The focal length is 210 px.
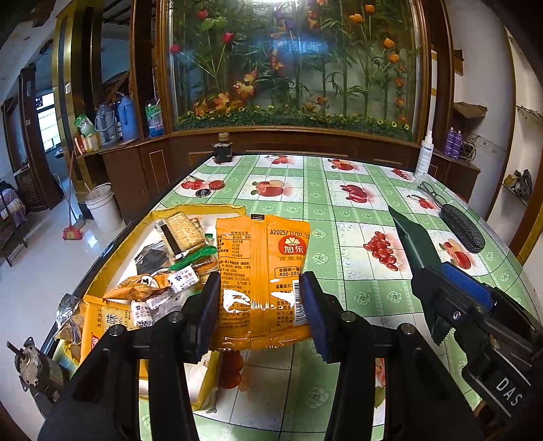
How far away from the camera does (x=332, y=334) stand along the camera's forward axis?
0.069m

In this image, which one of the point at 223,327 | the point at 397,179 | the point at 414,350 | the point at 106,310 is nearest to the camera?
the point at 414,350

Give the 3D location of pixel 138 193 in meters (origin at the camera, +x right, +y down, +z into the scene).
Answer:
(-0.955, -0.229, 1.432)

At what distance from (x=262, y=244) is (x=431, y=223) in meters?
0.445

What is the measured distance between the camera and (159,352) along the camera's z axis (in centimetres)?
5.5

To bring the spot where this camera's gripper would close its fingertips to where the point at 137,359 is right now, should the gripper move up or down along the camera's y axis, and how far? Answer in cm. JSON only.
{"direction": "down", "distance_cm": 2.1}

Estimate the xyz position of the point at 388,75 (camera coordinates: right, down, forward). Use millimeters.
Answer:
(862, -994, 947)

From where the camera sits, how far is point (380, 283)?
0.247 metres

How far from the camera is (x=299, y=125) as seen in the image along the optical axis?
1.233m

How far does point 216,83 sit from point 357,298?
1.423 m

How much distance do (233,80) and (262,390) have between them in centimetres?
144.7

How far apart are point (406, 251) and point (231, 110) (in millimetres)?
1380

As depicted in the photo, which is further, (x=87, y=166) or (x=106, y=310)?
(x=87, y=166)

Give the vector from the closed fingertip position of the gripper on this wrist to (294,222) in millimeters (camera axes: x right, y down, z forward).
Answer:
(23, -35, 10)

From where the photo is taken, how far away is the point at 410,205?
1.352 feet

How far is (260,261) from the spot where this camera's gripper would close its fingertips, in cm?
1.6

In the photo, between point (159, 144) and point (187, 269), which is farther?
point (159, 144)

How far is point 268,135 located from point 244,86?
0.365 m

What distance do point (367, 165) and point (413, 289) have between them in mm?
623

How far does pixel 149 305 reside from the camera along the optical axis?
0.684ft

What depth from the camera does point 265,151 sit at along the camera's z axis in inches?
51.21

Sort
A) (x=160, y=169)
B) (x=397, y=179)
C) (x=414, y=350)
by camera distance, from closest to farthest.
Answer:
(x=414, y=350) < (x=397, y=179) < (x=160, y=169)

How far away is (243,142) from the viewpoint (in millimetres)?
1288

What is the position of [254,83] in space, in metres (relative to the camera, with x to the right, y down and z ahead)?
(-0.039, -0.872, 1.107)

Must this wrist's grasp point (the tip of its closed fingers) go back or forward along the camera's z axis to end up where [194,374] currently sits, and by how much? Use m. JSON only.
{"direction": "forward", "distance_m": 0.029}

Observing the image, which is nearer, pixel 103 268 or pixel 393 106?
pixel 103 268

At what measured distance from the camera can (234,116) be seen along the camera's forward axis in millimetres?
1251
